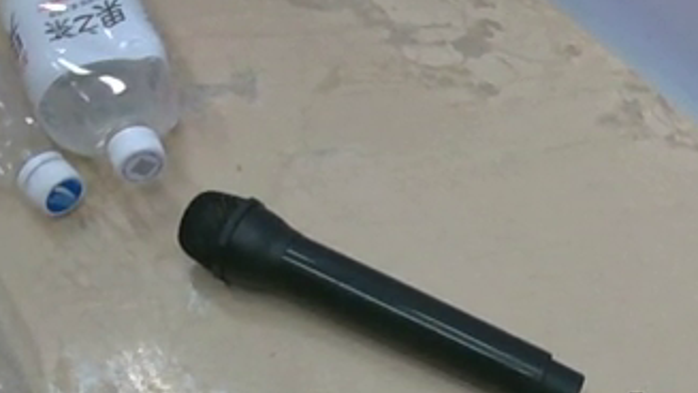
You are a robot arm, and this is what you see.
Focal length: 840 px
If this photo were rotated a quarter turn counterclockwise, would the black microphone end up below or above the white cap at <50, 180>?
Above.
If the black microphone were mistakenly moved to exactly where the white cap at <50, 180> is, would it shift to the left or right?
Left.
